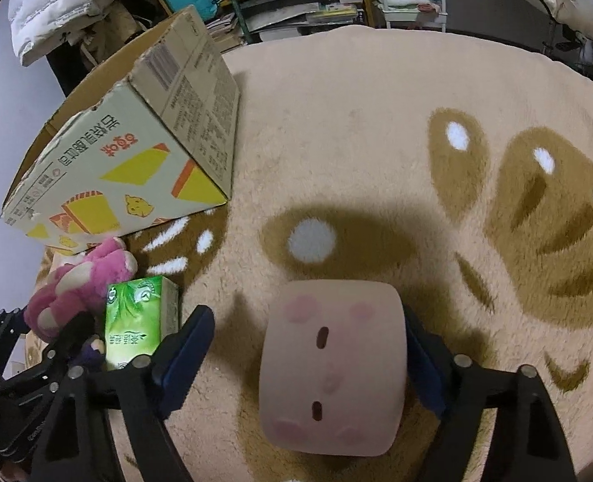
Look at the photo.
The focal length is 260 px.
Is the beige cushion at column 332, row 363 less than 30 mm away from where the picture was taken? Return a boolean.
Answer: false
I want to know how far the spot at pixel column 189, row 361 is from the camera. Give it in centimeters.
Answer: about 8.2 cm
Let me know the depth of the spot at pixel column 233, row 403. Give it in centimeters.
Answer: about 12.7 cm
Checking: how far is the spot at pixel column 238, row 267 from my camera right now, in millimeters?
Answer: about 156 mm
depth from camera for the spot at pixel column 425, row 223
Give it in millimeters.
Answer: about 133 mm
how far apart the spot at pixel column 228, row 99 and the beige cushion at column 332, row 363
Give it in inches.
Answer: about 8.4 in
